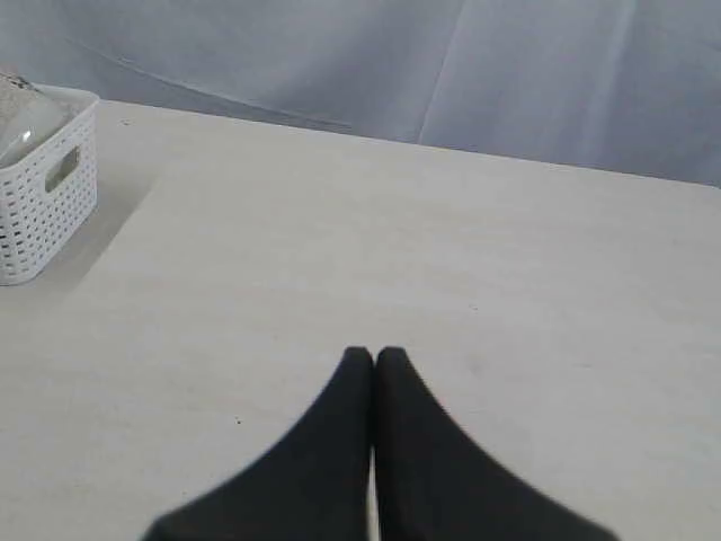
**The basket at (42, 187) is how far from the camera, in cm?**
The camera is 37.6 centimetres from the basket at (42, 187).

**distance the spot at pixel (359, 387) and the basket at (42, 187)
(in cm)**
The distance is about 35.8 centimetres.

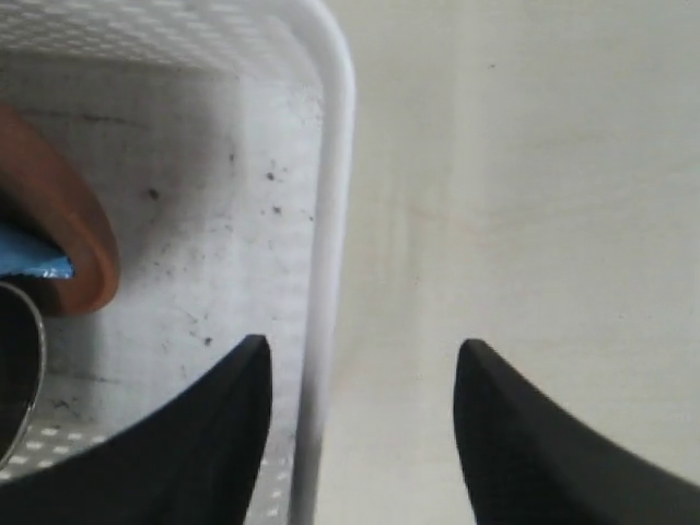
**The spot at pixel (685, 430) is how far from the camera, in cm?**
The camera is 17.4 centimetres from the spot at pixel (685, 430).

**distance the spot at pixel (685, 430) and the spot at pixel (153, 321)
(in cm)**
The distance is about 17.8 centimetres.

